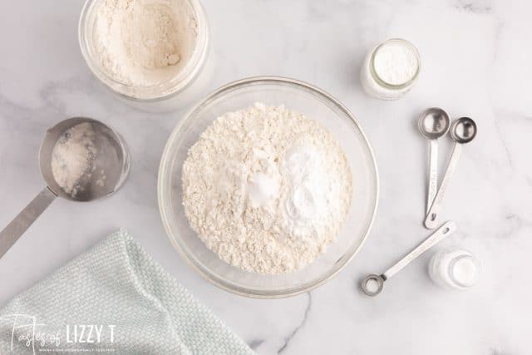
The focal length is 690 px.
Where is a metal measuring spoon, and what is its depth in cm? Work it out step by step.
Pixel: (460, 139)
Edges: (429, 229), (468, 117)
Apparent size = sqrt((468 - 429)^2 + (229 - 117)^2) = 119 px
Actual size ≈ 11.6 cm
Distance from the camera = focal length * actual size / apparent size = 690 * 11.6 / 119 = 67.3 cm
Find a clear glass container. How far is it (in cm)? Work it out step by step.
Pixel: (312, 110)
Edges: (200, 274), (337, 101)
Apparent size = sqrt((337 - 200)^2 + (274 - 101)^2) = 221 px
Actual size ≈ 20.6 cm
Distance from the camera = focal length * actual size / apparent size = 690 * 20.6 / 221 = 64.3 cm
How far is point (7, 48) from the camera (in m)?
0.68
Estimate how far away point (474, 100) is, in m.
0.68
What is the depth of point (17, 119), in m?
0.68
